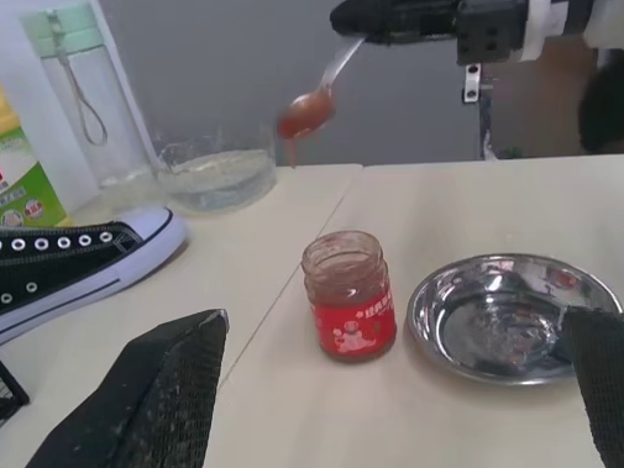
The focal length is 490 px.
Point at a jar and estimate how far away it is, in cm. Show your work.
Location: (349, 296)
Endpoints: (338, 231), (360, 361)
Size in pixels = √((360 − 338)² + (361 − 231)²) = 132 px
Physical size ≈ 9.2 cm
Depth = focal length × physical size ÷ size in pixels = 490 × 9.2 ÷ 132 = 34.2 cm
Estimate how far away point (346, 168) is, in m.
0.680
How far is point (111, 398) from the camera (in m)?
0.064
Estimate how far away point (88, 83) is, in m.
0.548
